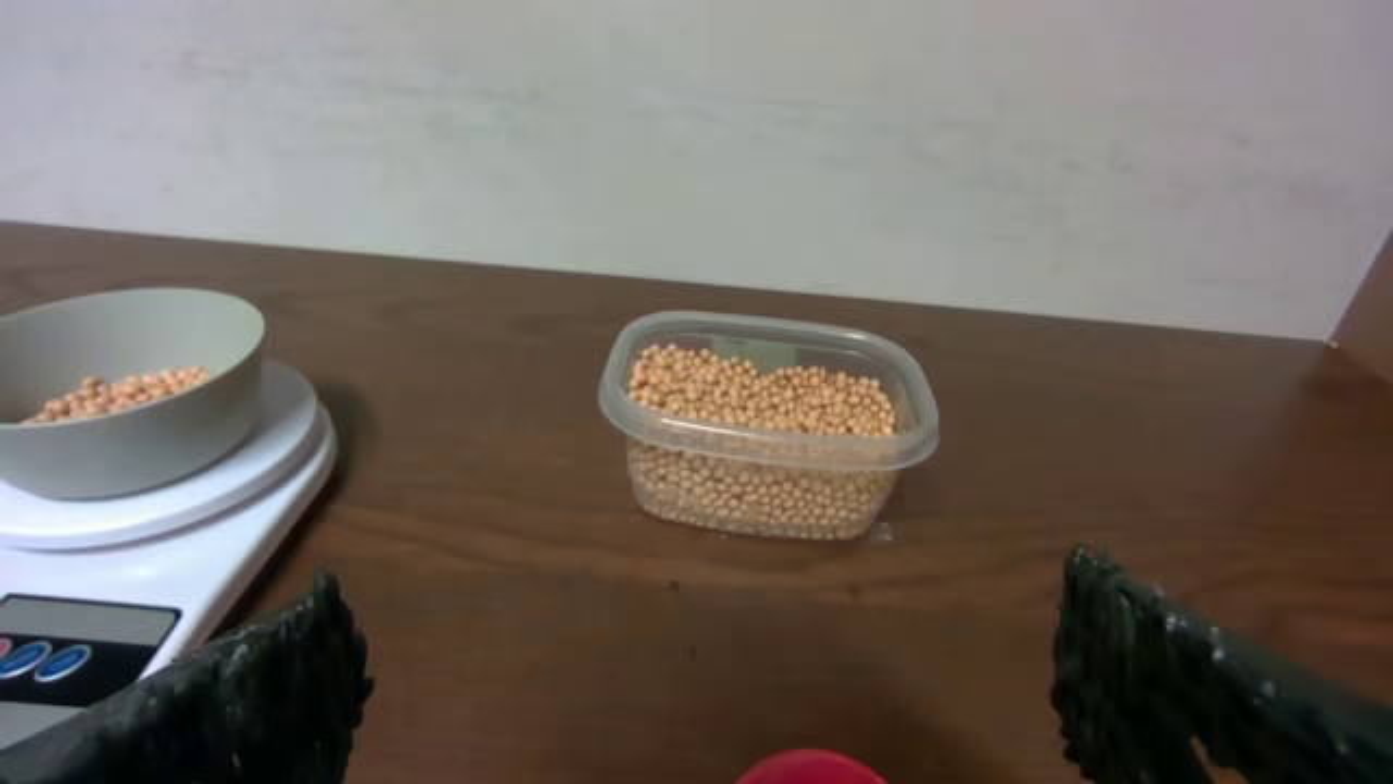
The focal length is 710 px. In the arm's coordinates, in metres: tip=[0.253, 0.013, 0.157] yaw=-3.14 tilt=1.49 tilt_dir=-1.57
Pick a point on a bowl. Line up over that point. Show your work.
Bowl: pixel (114, 336)
Where the gripper would land: below the picture
Offset right in the picture ~ -0.273 m
Offset up in the picture ~ 0.237 m
Picture right, in the arm's axes = (cos(yaw), sin(yaw)) = (cos(-3.14), sin(-3.14)) = (-1.000, -0.002)
Picture up, in the arm's axes = (-sin(yaw), cos(yaw)) = (0.002, -1.000)
Move = offset right * picture right + offset up * picture up = -0.273 * (-1.000, -0.002) + 0.237 * (0.002, -1.000) = (0.273, -0.236) m
Goal = tip + move = (0.253, 0.013) + (0.273, -0.236) = (0.526, -0.223) m
Length of the move = sqrt(0.273**2 + (-0.236)**2) = 0.361 m
Already lined up (within 0.02 m)? 0.361 >= 0.02, so no
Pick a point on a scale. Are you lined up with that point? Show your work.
Scale: pixel (127, 569)
Where the gripper would land: below the picture
Offset right in the picture ~ -0.212 m
Offset up in the picture ~ 0.137 m
Picture right, in the arm's axes = (cos(yaw), sin(yaw)) = (cos(-3.14), sin(-3.14)) = (-1.000, -0.002)
Picture up, in the arm's axes = (-sin(yaw), cos(yaw)) = (0.002, -1.000)
Move = offset right * picture right + offset up * picture up = -0.212 * (-1.000, -0.002) + 0.137 * (0.002, -1.000) = (0.212, -0.137) m
Goal = tip + move = (0.253, 0.013) + (0.212, -0.137) = (0.465, -0.124) m
Length of the move = sqrt(0.212**2 + (-0.137)**2) = 0.252 m
Lined up (within 0.02 m)? 0.252 >= 0.02, so no
